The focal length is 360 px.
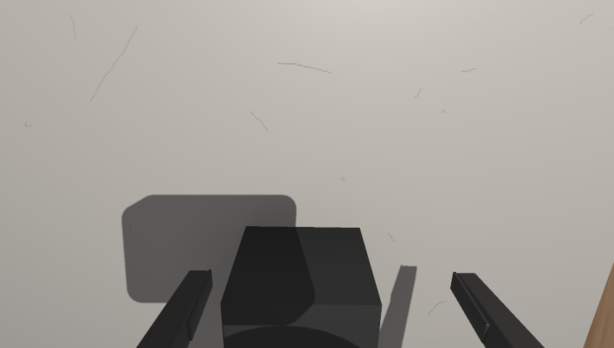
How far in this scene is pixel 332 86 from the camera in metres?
0.147

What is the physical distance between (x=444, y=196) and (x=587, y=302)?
0.324ft

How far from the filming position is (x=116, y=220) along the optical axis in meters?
0.167

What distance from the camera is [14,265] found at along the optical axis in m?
0.175

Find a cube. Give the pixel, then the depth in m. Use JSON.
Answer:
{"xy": [301, 290], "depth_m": 0.125}

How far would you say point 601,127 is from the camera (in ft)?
0.500

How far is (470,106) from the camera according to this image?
0.149m

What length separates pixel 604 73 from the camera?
0.475 feet

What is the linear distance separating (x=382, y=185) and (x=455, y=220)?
0.127ft

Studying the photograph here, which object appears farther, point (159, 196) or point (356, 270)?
point (159, 196)

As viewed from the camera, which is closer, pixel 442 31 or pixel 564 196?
pixel 442 31

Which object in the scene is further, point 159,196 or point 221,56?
point 159,196

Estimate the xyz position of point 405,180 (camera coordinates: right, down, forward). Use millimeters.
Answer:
(43, 3, 160)

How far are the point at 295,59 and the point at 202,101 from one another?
4.2 centimetres

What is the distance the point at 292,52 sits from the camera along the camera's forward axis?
14.2cm

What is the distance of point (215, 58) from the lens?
14.3 centimetres

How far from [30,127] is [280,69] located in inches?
4.26

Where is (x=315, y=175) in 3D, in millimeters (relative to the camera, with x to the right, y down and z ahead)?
(4, 1, 160)
